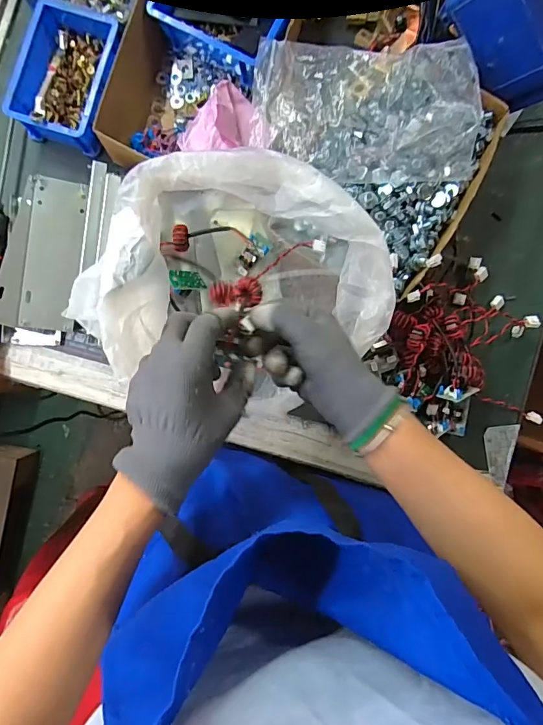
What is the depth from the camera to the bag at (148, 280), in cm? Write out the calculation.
Edge pixels: (70, 288), (395, 286)
Physical size across the view ≈ 33.1 cm
Size in the image = √((395 - 70)² + (288 - 286)²) = 325 px
Focal length ≈ 440 px
Distance = focal length · physical size / size in the image = 440 · 33.1 / 325 = 44.8 cm
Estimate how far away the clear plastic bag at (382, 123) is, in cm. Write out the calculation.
Edge pixels: (255, 114), (482, 112)
Physical size across the view ≈ 24.6 cm
Size in the image = √((482 - 255)² + (114 - 112)²) = 227 px
Distance = focal length · physical size / size in the image = 440 · 24.6 / 227 = 47.7 cm
